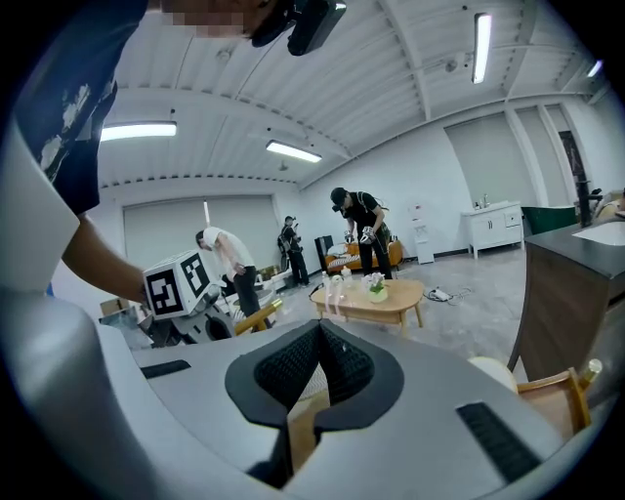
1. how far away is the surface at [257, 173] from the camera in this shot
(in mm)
About 3078mm
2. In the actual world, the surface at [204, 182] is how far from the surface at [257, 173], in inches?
About 46.6in
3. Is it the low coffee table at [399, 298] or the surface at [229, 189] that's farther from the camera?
The surface at [229, 189]
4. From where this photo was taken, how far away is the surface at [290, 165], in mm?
About 3185mm
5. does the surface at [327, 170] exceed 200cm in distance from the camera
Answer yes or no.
Yes
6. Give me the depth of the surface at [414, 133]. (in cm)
About 221.2cm
